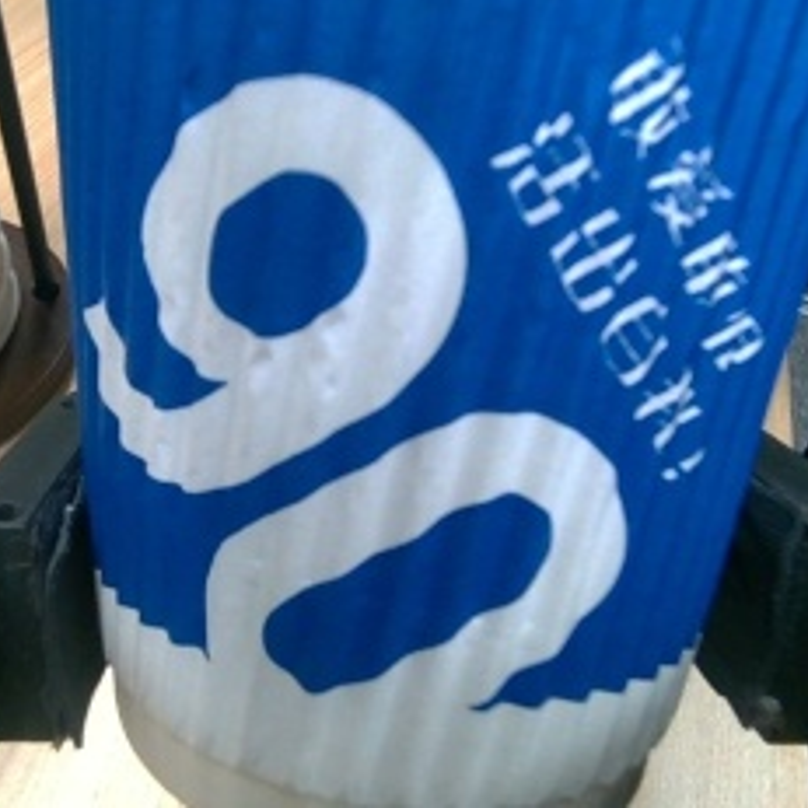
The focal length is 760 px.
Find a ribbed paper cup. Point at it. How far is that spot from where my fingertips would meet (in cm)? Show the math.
Where the fingertips would meet: at (363, 438), depth ≈ 11.4 cm
Ribbed paper cup: at (449, 187), depth ≈ 4.4 cm
Ahead = object depth - fingertip depth = 4.4 - 11.4 = -7.0 cm
Right of the fingertips ≈ -0.1 cm
Down from the fingertips ≈ -1.9 cm
Straight-line distance = √(ahead² + right² + down²) = √((-7.0)² + (-0.1)² + (-1.9)²) = 7.3 cm
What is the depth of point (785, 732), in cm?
7.3
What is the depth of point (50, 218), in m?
0.287
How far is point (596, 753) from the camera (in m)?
0.064
